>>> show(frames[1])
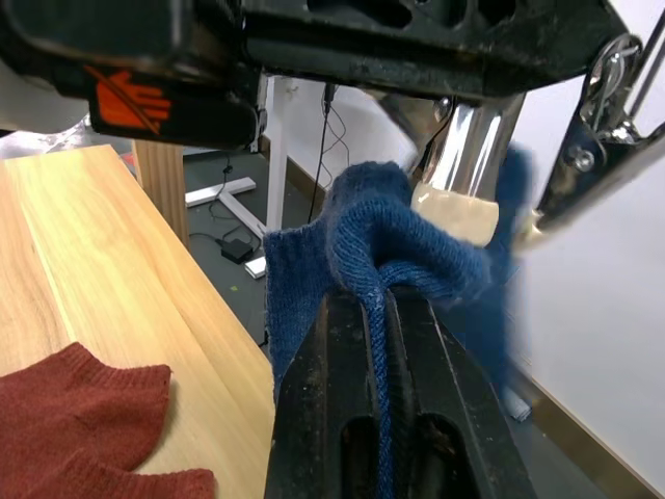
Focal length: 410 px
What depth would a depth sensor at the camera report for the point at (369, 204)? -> 3.4 inches from the camera.
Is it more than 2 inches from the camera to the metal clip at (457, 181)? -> yep
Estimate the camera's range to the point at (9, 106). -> Maybe 3.6 inches.
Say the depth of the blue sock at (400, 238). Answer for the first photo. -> The depth is 3.5 inches.
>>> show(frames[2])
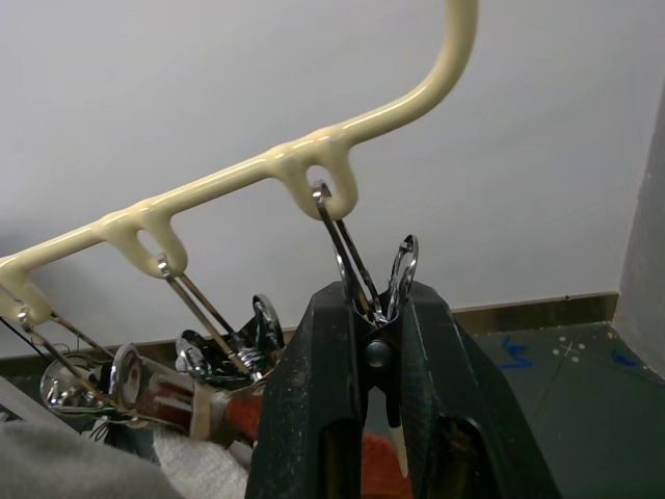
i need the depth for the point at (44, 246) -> 4.8 inches or so.
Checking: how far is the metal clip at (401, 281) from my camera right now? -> It's 3.9 inches away.
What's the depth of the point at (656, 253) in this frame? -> Roughly 30.4 inches from the viewpoint.
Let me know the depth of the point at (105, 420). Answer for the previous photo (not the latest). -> It's roughly 9.6 inches from the lens.
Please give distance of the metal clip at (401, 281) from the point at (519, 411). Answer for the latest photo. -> Close to 1.6 inches.
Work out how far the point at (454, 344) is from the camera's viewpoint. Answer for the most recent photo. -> It's 2.8 inches away.
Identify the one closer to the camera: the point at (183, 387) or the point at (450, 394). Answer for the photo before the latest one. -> The point at (450, 394) is nearer the lens.
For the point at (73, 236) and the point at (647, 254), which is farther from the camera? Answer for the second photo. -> Looks like the point at (647, 254).
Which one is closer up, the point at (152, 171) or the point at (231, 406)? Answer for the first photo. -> Closer: the point at (231, 406)
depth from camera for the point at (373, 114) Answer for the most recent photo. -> Looks like 3.8 inches.
